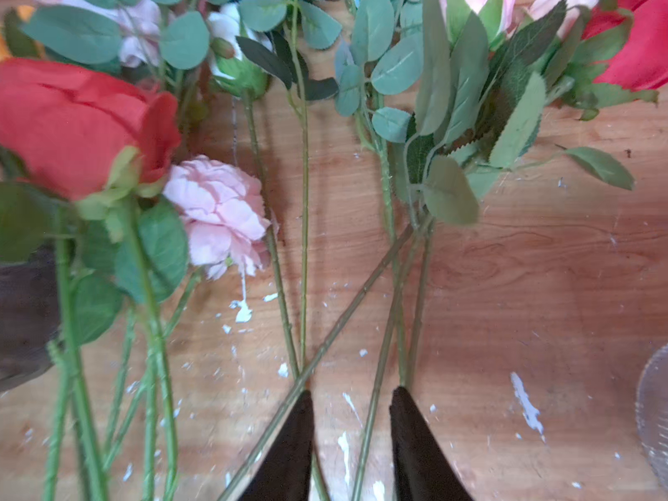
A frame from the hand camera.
**Question:** Going from the bottom of the image toward the top, which do you get to later: the frilly pink bloom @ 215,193 or the red rose @ 61,113? Format: JSON
**Answer:** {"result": "the red rose"}

**Question:** If the arm must grab whichever item is horizontally nearer the right edge of the image, which does it take, the frilly pink bloom or the red rose @ 61,113? Format: JSON
**Answer:** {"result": "the frilly pink bloom"}

**Question:** Suppose this photo were printed on window glass so it reads correctly from indoors. Seen from outdoors, is the frilly pink bloom to the left or right of the red rose @ 61,113? Format: JSON
**Answer:** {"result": "left"}

